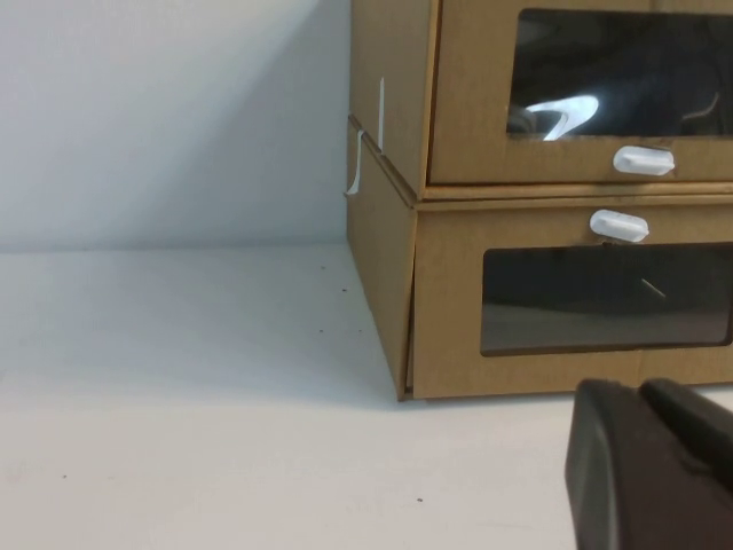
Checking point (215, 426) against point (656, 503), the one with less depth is point (656, 503).
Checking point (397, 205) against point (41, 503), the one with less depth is point (41, 503).
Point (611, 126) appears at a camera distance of 412 mm.
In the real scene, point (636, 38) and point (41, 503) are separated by 409 mm, point to point.
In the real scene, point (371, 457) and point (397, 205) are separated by 161 mm, point to point.
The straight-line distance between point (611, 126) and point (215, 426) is 300 mm.
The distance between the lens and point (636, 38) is 394 mm.
